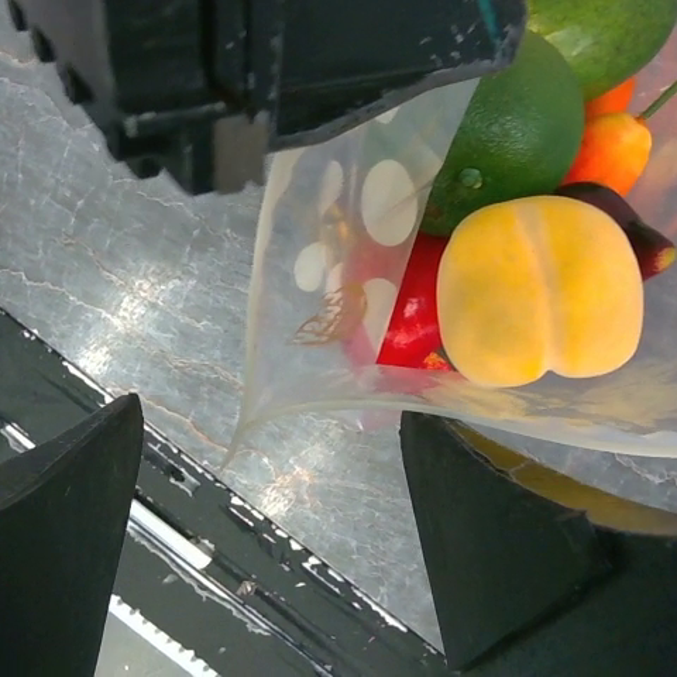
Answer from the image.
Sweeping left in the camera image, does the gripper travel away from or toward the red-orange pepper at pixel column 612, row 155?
Away from
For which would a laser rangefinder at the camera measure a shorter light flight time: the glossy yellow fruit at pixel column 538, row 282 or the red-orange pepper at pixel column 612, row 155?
The glossy yellow fruit
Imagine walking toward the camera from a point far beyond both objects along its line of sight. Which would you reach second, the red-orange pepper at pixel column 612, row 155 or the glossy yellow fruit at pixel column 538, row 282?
The glossy yellow fruit
